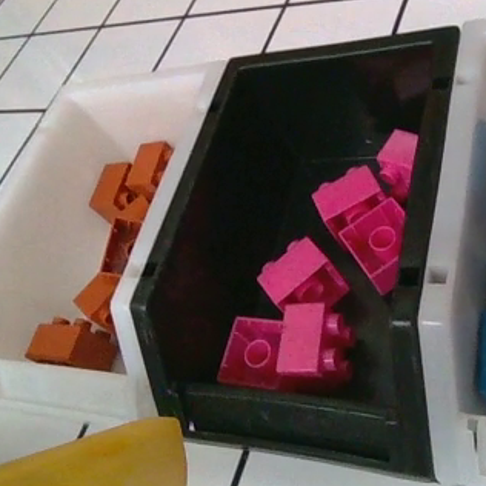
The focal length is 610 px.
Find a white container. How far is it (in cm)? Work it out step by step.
Location: (39, 248)
Endpoints: (39, 411), (104, 82)
Size in the image = √((104 − 39)² + (411 − 82)²) = 335 px
Real size ≈ 18.1 cm
Distance = focal length × real size ÷ size in the image = 610 × 18.1 ÷ 335 = 33.0 cm
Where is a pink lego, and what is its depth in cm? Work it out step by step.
Location: (302, 277)
Endpoints: (277, 304), (328, 259)
Size in the image = √((328 − 277)² + (304 − 259)²) = 68 px
Real size ≈ 3.1 cm
Distance = focal length × real size ÷ size in the image = 610 × 3.1 ÷ 68 = 27.8 cm
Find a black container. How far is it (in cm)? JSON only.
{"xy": [294, 117], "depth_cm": 32.1}
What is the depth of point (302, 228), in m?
0.333
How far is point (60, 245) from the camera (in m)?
0.355
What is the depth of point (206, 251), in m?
0.279
